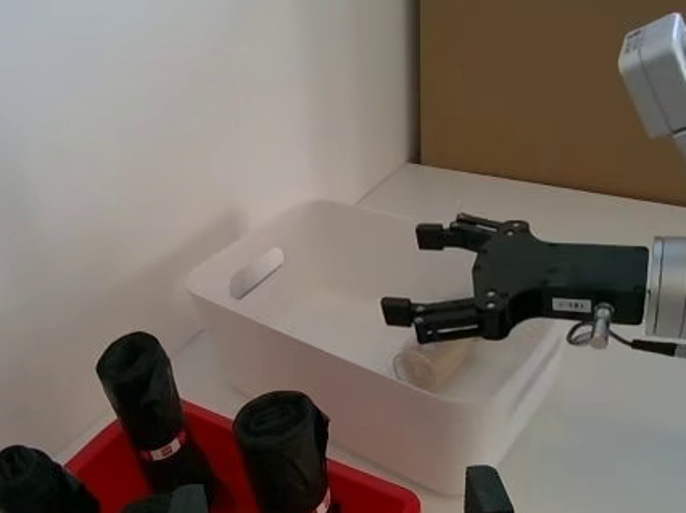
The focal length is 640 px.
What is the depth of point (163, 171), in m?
0.60
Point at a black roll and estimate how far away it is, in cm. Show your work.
Position in the image: (281, 430)
Edge pixels: (258, 507), (329, 488)
Span in pixels = sqrt((329 - 258)^2 + (507 - 488)^2) = 73 px
Real span: about 4.3 cm
Distance from the camera = focal length * real span / span in pixels = 640 * 4.3 / 73 = 37.7 cm
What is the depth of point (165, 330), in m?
0.65
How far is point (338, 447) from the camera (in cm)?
54.4
